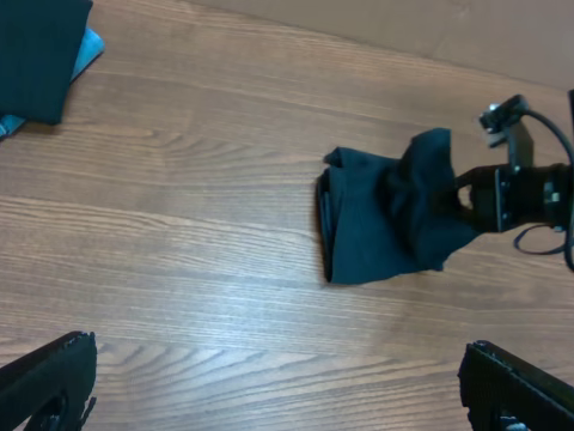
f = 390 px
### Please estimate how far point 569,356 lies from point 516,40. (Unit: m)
around 0.537 metres

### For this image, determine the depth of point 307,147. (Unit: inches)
around 23.4 inches

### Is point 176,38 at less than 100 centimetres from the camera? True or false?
true

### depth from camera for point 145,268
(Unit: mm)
around 472 millimetres

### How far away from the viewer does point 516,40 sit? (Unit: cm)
around 69.6 centimetres

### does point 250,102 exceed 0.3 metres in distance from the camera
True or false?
true

